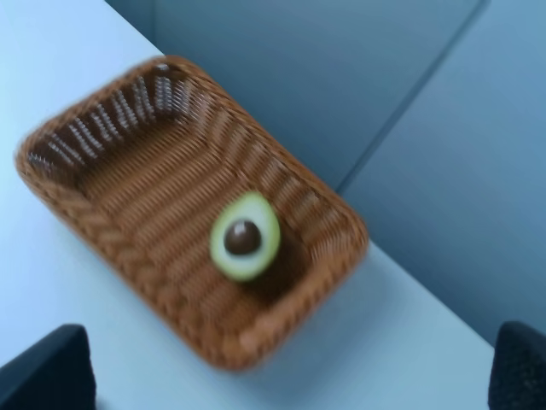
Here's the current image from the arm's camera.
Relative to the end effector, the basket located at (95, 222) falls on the left.
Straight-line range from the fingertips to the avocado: 339 millimeters.
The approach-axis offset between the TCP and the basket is 314 millimeters.
